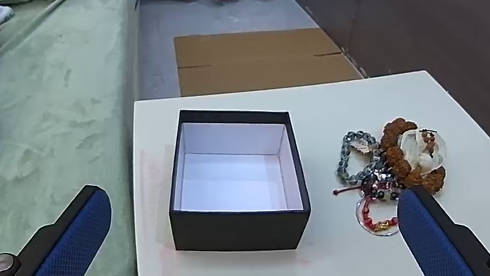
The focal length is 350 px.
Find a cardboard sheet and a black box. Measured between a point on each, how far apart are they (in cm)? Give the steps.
Cardboard sheet: at (263, 60), depth ≈ 132.9 cm
Black box: at (238, 184), depth ≈ 32.1 cm
Difference across the image ≈ 20.5 cm
Depth difference = 132.9 − 32.1 = 100.8 cm
Total distance = √(difference across the image² + depth difference²) = √(20.5² + 100.8²) = 102.9 cm
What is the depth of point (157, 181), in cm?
31.7
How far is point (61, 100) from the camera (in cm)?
40.1
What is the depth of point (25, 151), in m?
0.32
